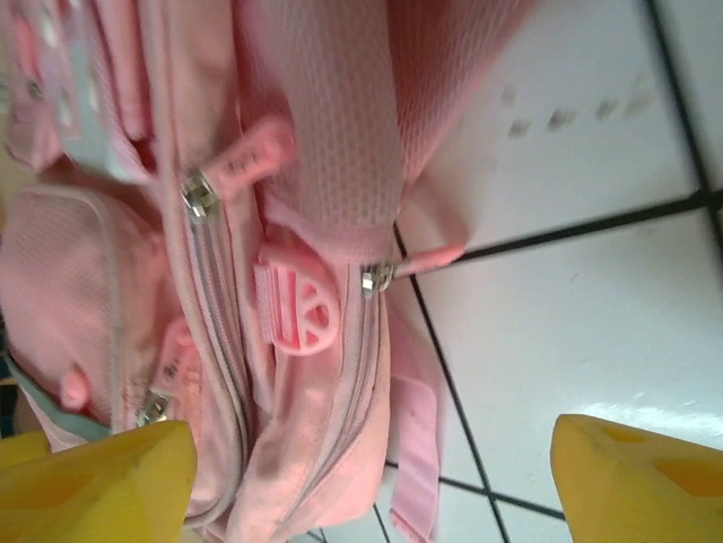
Query: How far from the camera would you say the spot at pixel column 348, row 317 is?
Result: It's about 13.7 cm away.
Query: How far is the spot at pixel column 122, row 129 located from the spot at pixel column 409, row 487?
Result: That's roughly 20.6 cm.
Query: What's the distance between the spot at pixel column 671, row 217 and the spot at pixel column 348, row 317?
Result: approx 8.8 cm
Query: Where along the depth axis is the spot at pixel column 409, row 487, counting from the camera?
Result: Depth: 23.0 cm.
Query: i need the depth for the spot at pixel column 139, row 347
Result: 16.3 cm from the camera.
Query: From where this photo was taken, how far away is the spot at pixel column 524, row 464?
Result: 16.5 cm.
Query: Quick one: depth of the spot at pixel column 122, row 129?
Result: Roughly 14.3 cm.
Query: If you stretched a string from the spot at pixel column 524, row 464 straight to the spot at pixel column 139, row 347, how long would it be?
Result: 14.9 cm
